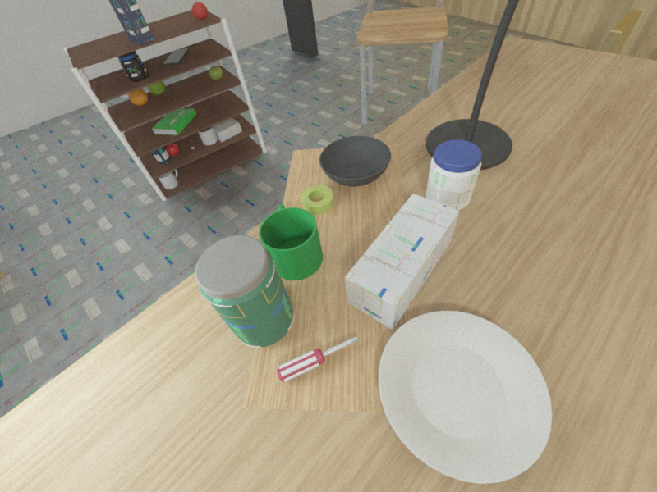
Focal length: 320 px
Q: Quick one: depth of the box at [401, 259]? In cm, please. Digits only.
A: 43.2
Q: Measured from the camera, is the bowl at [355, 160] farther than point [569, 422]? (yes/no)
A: yes
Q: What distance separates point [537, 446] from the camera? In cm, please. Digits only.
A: 33.0
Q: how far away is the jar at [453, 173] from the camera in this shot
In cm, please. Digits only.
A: 50.8
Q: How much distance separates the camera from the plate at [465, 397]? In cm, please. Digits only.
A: 38.0
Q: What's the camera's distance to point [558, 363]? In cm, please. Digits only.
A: 39.6
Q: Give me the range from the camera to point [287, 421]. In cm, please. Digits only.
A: 39.1
